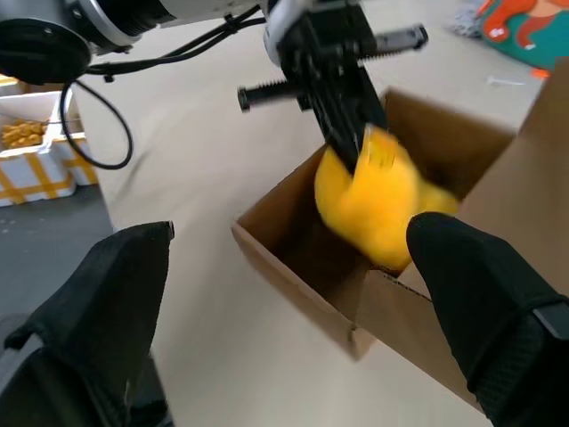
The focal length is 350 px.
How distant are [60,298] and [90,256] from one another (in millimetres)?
13

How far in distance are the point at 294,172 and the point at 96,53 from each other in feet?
0.632

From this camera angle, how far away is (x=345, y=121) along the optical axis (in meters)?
0.194

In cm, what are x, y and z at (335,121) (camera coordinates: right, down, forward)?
(2.8, -5.2, 19.5)

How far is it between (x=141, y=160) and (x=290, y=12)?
267 mm

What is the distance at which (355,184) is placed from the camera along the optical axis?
0.189 meters

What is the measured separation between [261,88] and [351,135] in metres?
0.064

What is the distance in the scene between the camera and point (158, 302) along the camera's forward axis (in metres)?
0.095

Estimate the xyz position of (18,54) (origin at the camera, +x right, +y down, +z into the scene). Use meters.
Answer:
(-0.188, -0.112, 0.239)

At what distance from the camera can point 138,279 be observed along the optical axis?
0.244 feet

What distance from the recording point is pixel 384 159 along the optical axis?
18.2 centimetres

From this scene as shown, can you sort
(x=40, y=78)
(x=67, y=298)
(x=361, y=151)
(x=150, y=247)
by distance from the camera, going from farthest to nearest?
1. (x=40, y=78)
2. (x=361, y=151)
3. (x=150, y=247)
4. (x=67, y=298)

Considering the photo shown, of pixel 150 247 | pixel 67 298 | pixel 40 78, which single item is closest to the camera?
pixel 67 298

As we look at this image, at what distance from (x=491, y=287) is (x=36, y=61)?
31.0 centimetres

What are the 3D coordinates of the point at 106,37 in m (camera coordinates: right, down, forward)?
(-0.134, -0.132, 0.255)

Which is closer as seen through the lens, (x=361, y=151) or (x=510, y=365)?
(x=510, y=365)

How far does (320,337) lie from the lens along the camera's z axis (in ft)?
0.828

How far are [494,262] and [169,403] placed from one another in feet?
0.771

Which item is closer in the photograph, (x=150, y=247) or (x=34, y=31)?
(x=150, y=247)

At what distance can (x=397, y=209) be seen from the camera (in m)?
0.187

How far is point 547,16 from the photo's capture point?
0.489 m

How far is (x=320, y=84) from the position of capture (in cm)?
19.8

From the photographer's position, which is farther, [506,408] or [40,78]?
[40,78]
